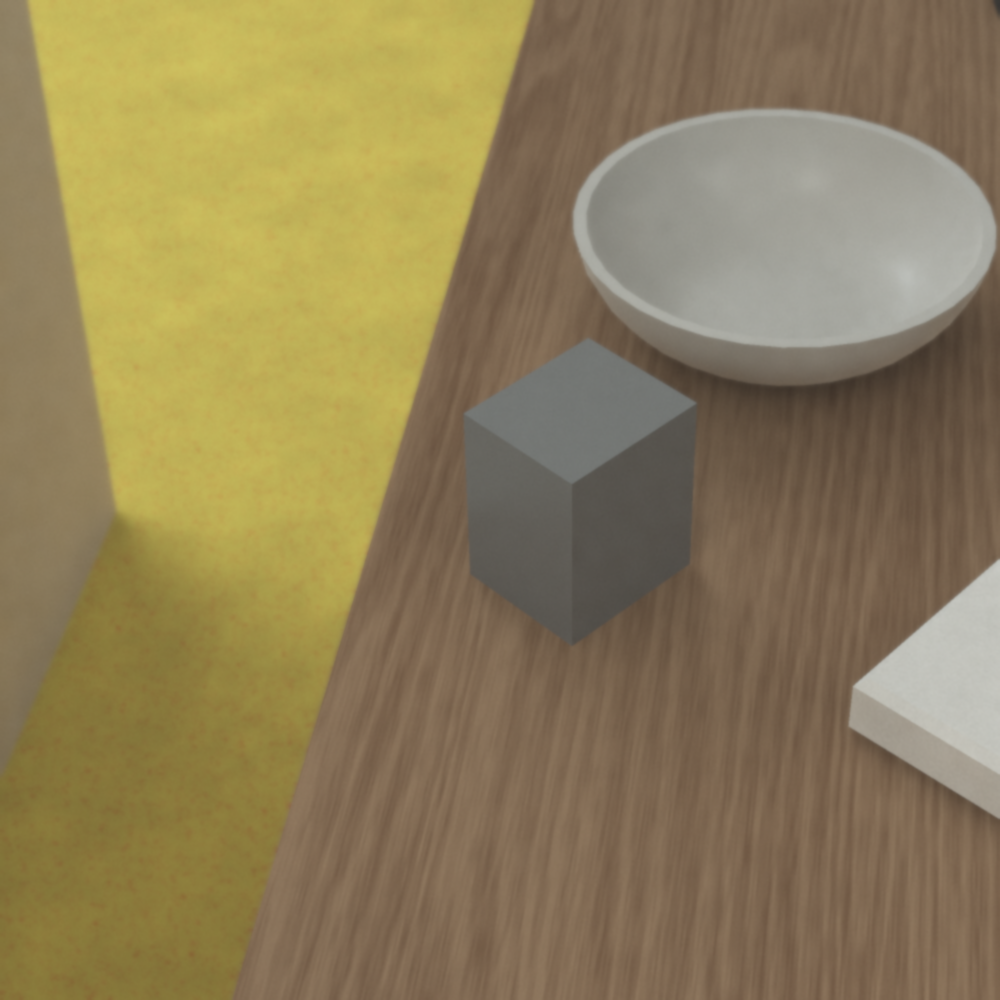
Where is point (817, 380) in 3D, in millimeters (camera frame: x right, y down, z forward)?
(70, -26, 510)

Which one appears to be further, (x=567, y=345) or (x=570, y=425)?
(x=567, y=345)

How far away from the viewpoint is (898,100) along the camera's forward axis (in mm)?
623

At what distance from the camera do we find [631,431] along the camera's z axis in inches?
17.75

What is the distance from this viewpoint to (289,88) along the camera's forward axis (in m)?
1.850

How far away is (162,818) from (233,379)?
1.284 ft

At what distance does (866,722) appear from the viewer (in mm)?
442

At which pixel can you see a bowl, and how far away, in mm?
(783,243), 566 mm

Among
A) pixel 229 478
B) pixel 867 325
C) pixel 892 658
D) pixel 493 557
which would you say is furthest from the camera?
pixel 229 478

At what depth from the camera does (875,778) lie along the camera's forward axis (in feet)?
1.440

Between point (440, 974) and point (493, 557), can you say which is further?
point (493, 557)

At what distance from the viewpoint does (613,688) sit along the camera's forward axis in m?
0.458

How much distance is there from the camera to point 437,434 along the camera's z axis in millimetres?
520

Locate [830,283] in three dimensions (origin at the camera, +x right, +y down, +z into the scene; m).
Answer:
(0.079, -0.052, 0.553)

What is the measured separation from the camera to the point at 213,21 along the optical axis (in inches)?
76.15

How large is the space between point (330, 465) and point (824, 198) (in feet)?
3.110
